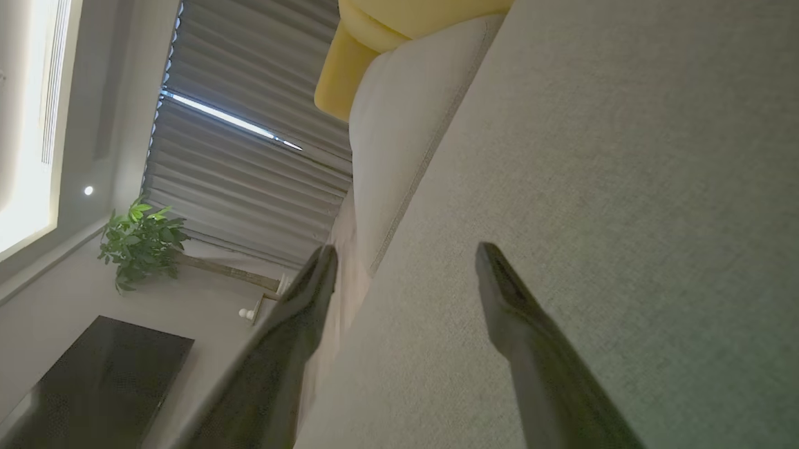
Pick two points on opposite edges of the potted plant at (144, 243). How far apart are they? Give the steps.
Real size ≈ 70.3 cm
Edge pixels: (111, 263), (183, 221)
Apparent size = sqrt((183 - 111)^2 + (263 - 221)^2) = 83 px
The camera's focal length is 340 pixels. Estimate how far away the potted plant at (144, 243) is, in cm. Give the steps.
Distance from the camera = focal length * real size / apparent size = 340 * 70.3 / 83 = 288.0 cm
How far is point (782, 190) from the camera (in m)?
0.106
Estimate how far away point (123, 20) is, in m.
2.759
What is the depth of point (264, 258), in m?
4.123
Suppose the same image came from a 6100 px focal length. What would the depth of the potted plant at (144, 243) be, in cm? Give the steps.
Distance from the camera = focal length * real size / apparent size = 6100 * 70.3 / 83 = 5166.6 cm
